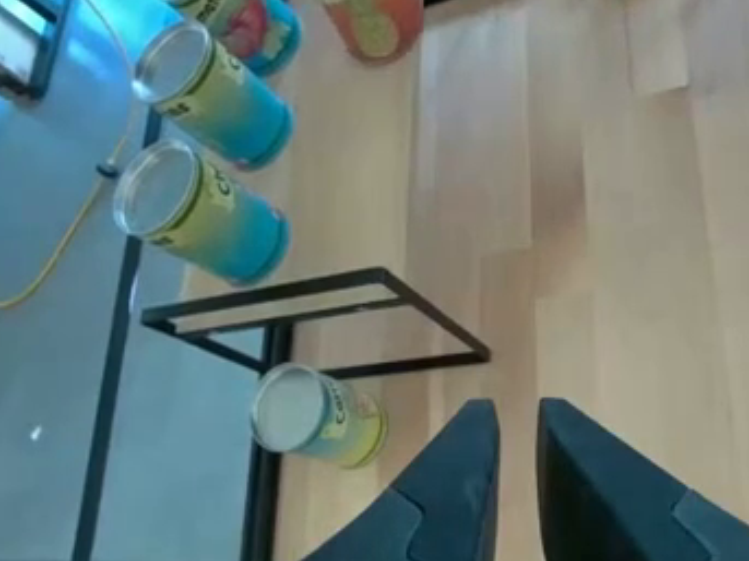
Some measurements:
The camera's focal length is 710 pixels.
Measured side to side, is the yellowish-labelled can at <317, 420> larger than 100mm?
Nope

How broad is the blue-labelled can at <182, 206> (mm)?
62mm

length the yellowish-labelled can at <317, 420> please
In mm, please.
110mm

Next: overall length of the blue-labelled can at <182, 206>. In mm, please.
118mm

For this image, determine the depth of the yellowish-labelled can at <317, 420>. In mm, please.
520mm

